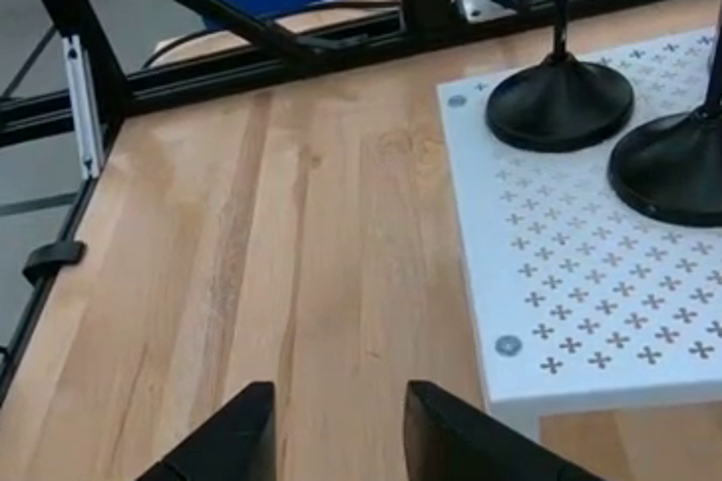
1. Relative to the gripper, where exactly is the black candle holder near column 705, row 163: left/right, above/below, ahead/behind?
16.1 centimetres to the right, 1.5 centimetres up and 16.3 centimetres forward
